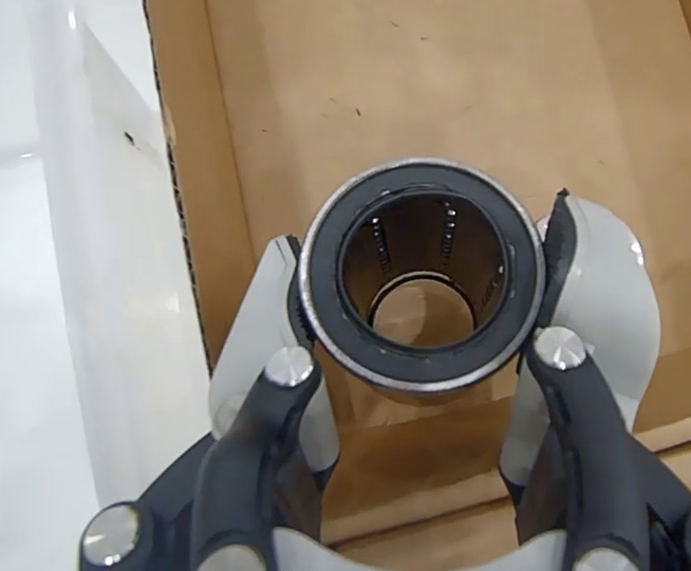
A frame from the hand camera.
Operator: Tell me the distance from the viewpoint to the linear bearing at x=417, y=360. (in centimeters)
Robot: about 10.6 cm
Operator: Depth reading at the spot at x=197, y=255 (centimeters)?
Robot: about 13.6 cm
Operator: Pick the nearer of the spot at x=454, y=510 and the spot at x=380, y=62.
Robot: the spot at x=454, y=510
Operator: Checking: how far is the spot at x=383, y=14 from my camera right now (centimeters)?
Robot: about 19.9 cm
Operator: how far away is the spot at x=197, y=255 from the linear bearing at x=417, y=360
(in centimeters)
Robot: about 6.5 cm
